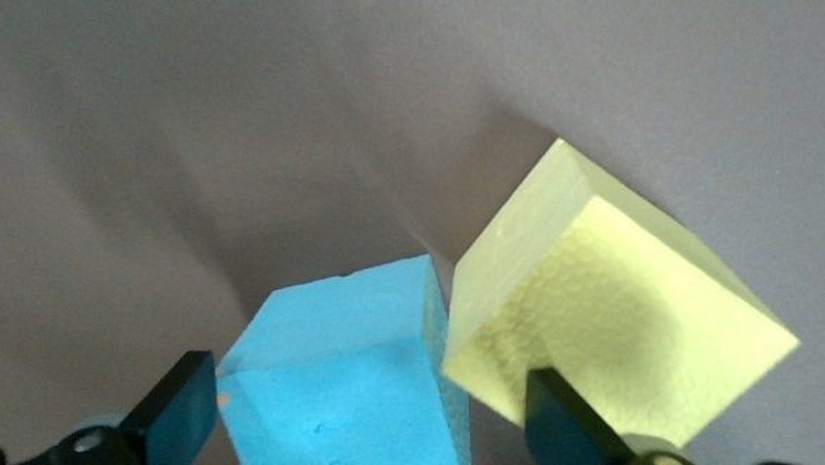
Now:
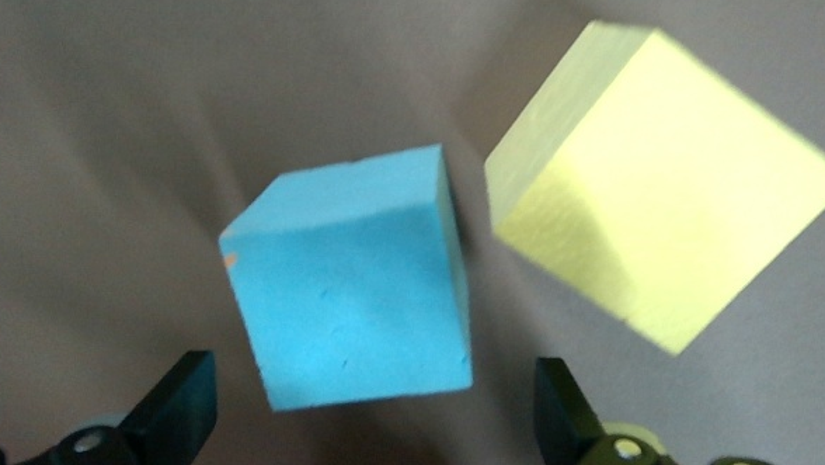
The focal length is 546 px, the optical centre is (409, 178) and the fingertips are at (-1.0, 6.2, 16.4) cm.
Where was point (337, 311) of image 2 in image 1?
[332, 446]
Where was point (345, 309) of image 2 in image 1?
[340, 444]
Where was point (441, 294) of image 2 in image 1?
[431, 427]
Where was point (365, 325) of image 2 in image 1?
[360, 459]
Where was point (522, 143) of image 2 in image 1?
[485, 263]
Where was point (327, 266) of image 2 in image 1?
[320, 401]
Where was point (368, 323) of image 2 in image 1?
[363, 458]
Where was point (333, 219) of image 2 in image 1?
[324, 355]
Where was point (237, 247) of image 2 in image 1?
[232, 385]
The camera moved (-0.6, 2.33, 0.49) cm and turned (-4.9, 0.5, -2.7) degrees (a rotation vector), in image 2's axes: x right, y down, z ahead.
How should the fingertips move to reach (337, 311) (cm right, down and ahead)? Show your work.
Same point in image 1: (332, 446)
Lens distortion: small
Corrected for the turn = (332, 446) rotated by (4.9, -0.5, 2.7) degrees = (319, 387)
Parallax in y = 387 - 311 = 76 px
Pixels from centre = 387 - 178 = 209 px
Depth = (focal length * move down - pixels from centre * move ahead) / parallax = (546 * 2.33 - 209 * 0.49) / 76 = (1272.18 - 102.41) / 76 = 1169.77 / 76 = 15.4 cm
Right of the camera = (x - centre x) * depth / focal length = (337 - 409) * 15.4 / 546 = -2.0 cm
Down from the camera = (y - centre y) * depth / focal length = (311 - 178) * 15.4 / 546 = 3.8 cm
From the fingertips = (right, down, depth) - fingertips = (-2.0, 3.8, 15.4) - (-1.0, 6.2, 16.4) = (-1.0, -2.4, -1.0) cm
If I closed now, would that point be between the fingertips? no
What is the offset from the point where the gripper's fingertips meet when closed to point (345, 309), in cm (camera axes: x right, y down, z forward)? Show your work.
Same point in image 1: (340, 444)
Lens distortion: small
Corrected for the turn = (340, 444) rotated by (4.9, -0.5, 2.7) degrees = (327, 385)
Parallax in y = 385 - 309 = 76 px
Pixels from centre = 385 - 178 = 207 px
Depth = (focal length * move down - pixels from centre * move ahead) / parallax = (546 * 2.33 - 207 * 0.49) / 76 = (1272.18 - 101.43) / 76 = 1170.75 / 76 = 15.4 cm
Right of the camera = (x - centre x) * depth / focal length = (345 - 409) * 15.4 / 546 = -1.8 cm
Down from the camera = (y - centre y) * depth / focal length = (309 - 178) * 15.4 / 546 = 3.7 cm
From the fingertips = (right, down, depth) - fingertips = (-1.8, 3.7, 15.4) - (-1.0, 6.2, 16.4) = (-0.8, -2.5, -1.0) cm
If I closed now, would that point be between the fingertips? no
